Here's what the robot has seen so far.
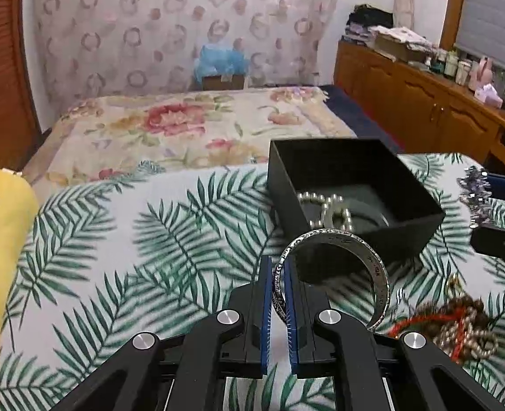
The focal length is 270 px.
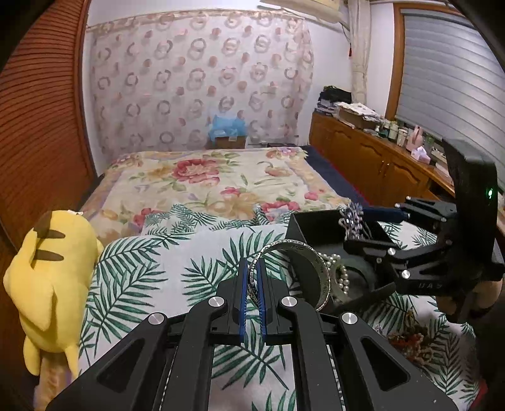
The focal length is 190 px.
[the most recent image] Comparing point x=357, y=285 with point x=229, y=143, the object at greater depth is point x=229, y=143.
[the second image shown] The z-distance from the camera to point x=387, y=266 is 0.129 meters.
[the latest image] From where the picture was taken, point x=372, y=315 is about 0.186 meters away.
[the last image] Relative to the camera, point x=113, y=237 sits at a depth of 0.549 meters.
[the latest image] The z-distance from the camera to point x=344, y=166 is 1.674 meters.
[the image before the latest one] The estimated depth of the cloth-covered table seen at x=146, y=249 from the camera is 0.228 meters.
